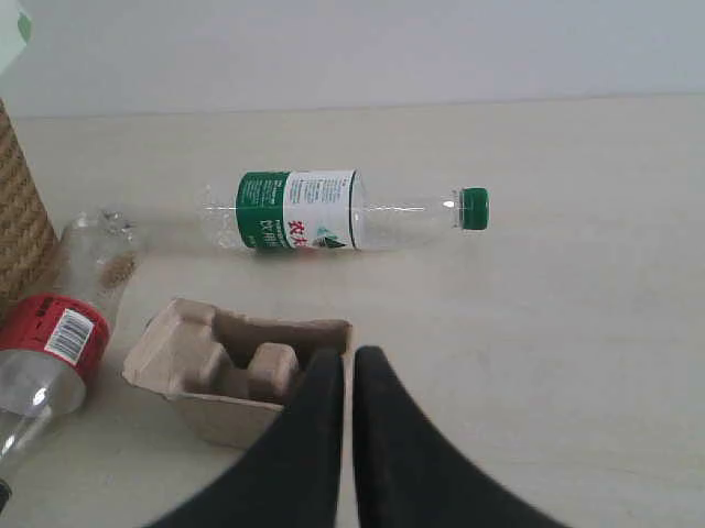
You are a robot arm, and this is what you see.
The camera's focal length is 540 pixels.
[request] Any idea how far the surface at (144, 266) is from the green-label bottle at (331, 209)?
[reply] Around 17.0 cm.
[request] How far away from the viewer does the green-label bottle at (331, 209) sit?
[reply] Around 40.9 cm.
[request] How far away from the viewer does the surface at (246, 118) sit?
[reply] Around 68.8 cm.
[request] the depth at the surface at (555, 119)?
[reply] Around 59.0 cm.
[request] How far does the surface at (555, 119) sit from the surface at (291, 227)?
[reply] Around 34.0 cm.
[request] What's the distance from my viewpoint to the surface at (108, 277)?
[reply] Around 44.8 cm.
